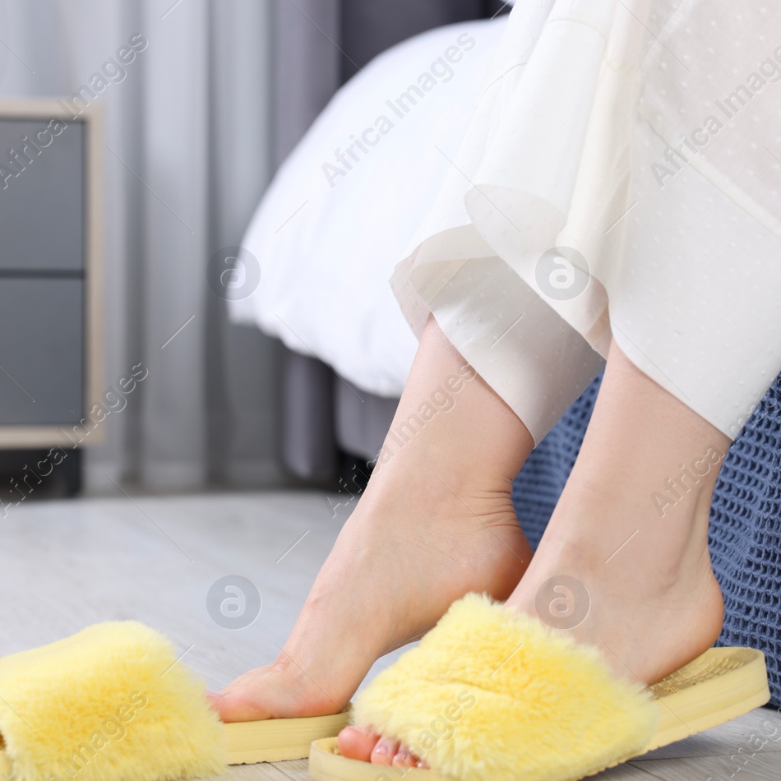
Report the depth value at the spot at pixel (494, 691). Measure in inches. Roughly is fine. ~39 in
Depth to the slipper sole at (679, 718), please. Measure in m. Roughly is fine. ~1.05 m
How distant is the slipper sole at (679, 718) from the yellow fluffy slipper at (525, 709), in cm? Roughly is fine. ~10 cm
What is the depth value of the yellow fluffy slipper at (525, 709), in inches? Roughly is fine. ~39 in
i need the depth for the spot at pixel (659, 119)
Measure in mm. ~1050 mm
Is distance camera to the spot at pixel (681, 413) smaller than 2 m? yes
